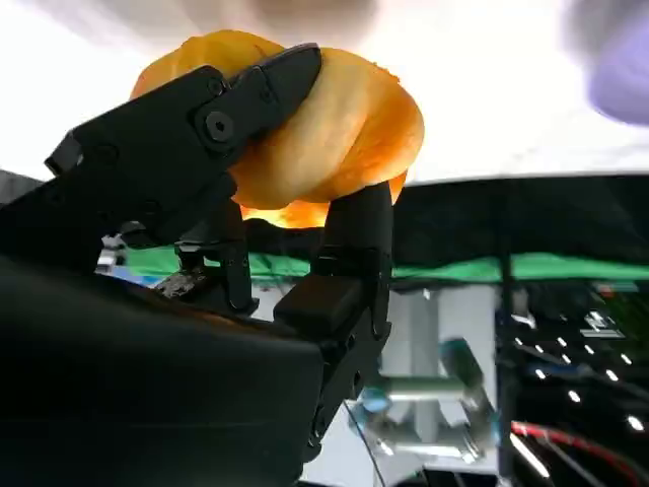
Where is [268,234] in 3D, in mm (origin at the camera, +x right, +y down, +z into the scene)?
(-102, -23, 724)

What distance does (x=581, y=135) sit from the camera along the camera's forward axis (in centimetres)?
29.3

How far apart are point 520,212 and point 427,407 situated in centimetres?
70.8

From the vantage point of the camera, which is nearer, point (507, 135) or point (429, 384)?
point (507, 135)

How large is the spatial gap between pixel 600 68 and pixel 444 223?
0.54m

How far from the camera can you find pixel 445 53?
185 millimetres

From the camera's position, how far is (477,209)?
0.72 m

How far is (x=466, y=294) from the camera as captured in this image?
1.31 m

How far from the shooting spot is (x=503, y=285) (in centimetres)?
71.3

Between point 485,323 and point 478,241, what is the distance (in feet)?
2.21

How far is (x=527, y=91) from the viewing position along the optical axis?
22.4 centimetres

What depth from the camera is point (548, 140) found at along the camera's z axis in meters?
0.30

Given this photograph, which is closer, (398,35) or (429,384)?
(398,35)

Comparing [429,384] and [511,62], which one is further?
[429,384]

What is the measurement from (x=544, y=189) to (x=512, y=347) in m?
0.29

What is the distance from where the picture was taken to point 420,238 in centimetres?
71.3

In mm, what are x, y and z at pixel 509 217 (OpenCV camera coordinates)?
(334, -54, 716)
